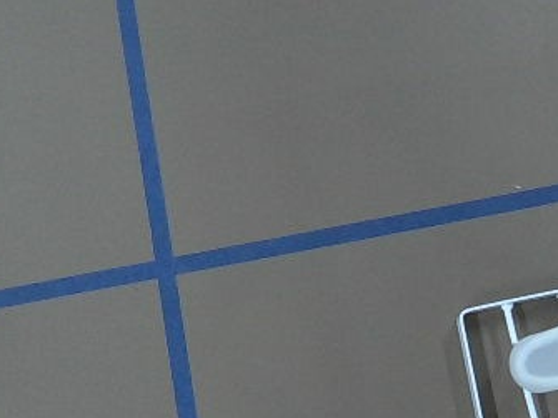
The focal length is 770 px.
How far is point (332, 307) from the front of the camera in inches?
16.29

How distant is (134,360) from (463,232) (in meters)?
0.191

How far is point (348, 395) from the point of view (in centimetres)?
40.1

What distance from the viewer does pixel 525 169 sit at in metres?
0.419

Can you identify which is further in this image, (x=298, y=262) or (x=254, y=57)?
(x=254, y=57)

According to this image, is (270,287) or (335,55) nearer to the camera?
(270,287)

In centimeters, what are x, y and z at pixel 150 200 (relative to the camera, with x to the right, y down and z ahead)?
(-7.0, -0.4, 44.0)

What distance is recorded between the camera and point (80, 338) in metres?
0.427

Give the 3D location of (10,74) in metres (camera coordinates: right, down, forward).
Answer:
(-0.150, -0.075, 0.468)

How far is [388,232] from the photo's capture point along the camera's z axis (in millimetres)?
420

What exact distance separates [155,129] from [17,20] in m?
0.104

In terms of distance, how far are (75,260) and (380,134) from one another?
18.1cm

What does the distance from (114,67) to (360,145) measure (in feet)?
0.481

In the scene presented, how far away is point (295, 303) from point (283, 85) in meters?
0.124

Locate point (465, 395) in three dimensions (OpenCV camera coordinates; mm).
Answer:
(98, 98, 393)

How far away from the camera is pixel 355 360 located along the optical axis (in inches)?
15.95

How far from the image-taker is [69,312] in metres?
0.431

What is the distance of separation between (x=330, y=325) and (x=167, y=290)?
0.091 m

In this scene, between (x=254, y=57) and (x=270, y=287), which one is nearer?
(x=270, y=287)

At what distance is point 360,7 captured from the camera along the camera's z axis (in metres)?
0.453

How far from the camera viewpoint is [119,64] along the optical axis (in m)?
0.462
